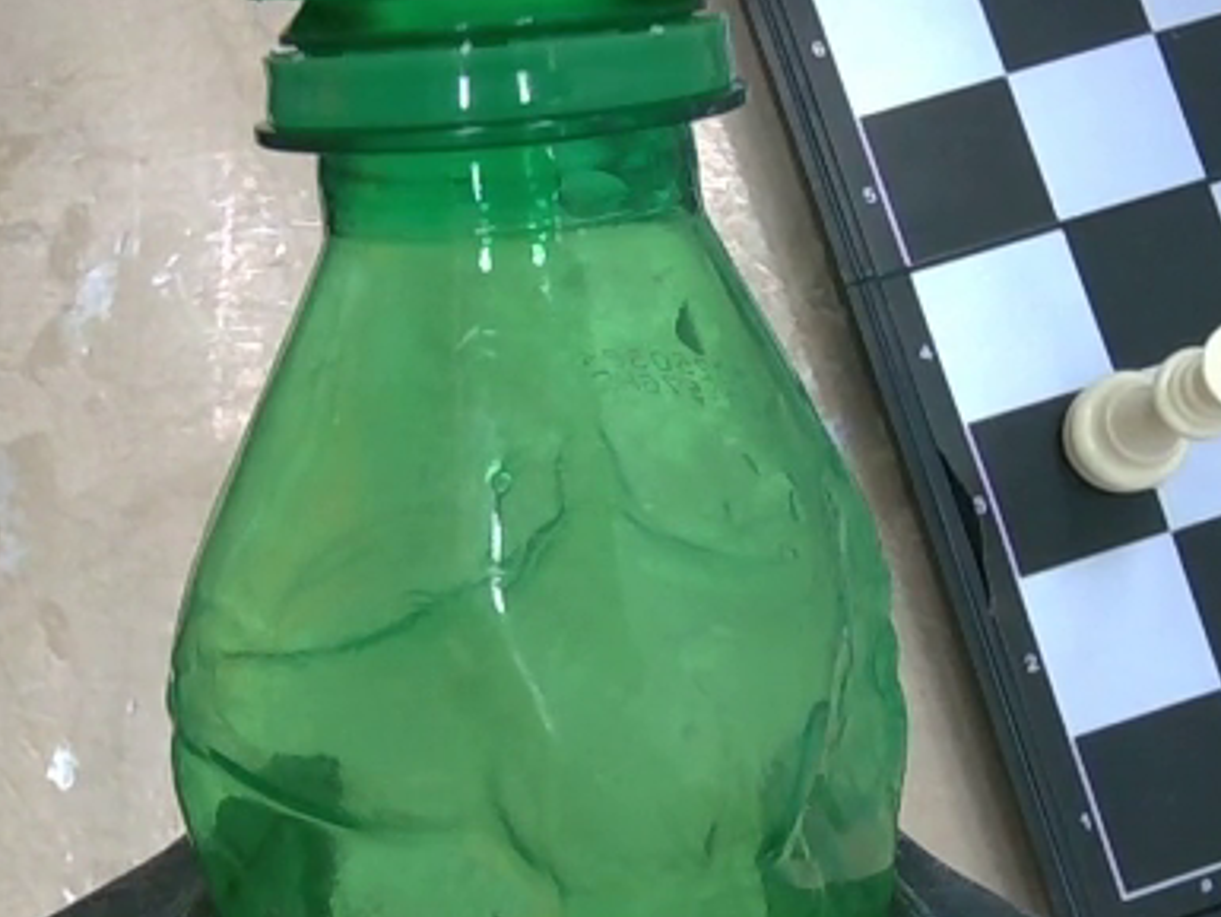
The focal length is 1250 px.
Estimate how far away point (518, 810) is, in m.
0.080
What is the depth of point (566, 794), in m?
0.079
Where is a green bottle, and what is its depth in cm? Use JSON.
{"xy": [540, 709], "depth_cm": 7.9}
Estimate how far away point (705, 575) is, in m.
0.081
